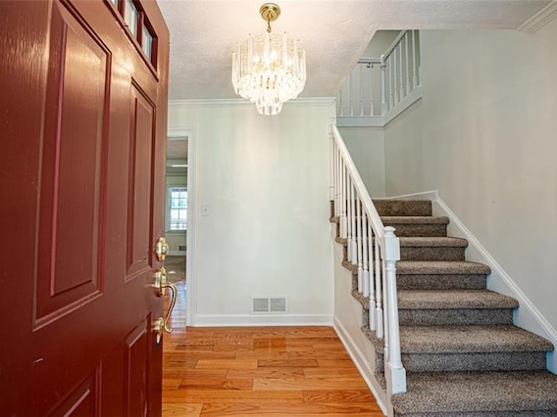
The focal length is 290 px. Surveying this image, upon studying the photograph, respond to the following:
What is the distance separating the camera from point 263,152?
3082 millimetres

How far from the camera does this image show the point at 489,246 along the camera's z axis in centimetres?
236

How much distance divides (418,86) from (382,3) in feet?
6.74

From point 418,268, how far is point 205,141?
2306 mm

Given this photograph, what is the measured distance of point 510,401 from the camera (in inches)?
60.4

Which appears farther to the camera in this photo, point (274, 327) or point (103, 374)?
point (274, 327)

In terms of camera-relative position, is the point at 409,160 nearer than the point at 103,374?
No

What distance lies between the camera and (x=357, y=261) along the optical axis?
224cm

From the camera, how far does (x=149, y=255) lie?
37.6 inches

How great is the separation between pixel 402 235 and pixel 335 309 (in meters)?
0.97

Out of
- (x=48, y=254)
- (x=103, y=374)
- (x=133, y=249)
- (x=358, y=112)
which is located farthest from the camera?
(x=358, y=112)

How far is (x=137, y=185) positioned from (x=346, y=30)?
1.75m

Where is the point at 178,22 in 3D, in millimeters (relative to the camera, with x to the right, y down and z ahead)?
(-618, -1153, 1801)

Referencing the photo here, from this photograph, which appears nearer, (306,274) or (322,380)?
(322,380)

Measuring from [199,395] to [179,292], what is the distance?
8.57 feet

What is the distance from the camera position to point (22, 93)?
16.5 inches

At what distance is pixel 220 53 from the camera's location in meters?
2.18

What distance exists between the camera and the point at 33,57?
0.44 metres

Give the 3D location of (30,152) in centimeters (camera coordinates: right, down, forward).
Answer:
(-38, -9, 44)

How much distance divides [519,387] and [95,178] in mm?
2222

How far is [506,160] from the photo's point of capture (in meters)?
2.20

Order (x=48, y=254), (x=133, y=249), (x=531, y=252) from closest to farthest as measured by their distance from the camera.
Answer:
(x=48, y=254)
(x=133, y=249)
(x=531, y=252)

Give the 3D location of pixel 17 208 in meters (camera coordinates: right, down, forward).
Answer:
(-0.38, 0.00, 0.41)
